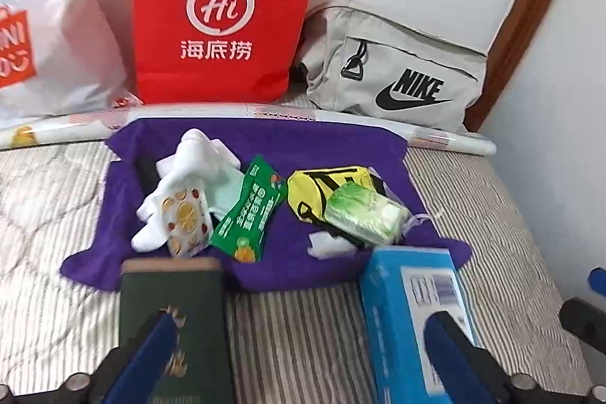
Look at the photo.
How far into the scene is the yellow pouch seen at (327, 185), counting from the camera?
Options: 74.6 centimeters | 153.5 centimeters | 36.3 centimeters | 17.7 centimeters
36.3 centimeters

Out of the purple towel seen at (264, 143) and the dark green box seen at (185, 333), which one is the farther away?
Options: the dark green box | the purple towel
the purple towel

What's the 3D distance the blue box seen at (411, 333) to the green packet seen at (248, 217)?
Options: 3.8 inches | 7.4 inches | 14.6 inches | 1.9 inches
7.4 inches

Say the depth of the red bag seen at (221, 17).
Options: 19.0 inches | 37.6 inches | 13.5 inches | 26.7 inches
13.5 inches

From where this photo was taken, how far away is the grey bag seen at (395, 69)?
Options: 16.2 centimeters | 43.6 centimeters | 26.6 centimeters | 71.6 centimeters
43.6 centimeters

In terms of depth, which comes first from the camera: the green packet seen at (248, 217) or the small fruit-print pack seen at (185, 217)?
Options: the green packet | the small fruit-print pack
the small fruit-print pack

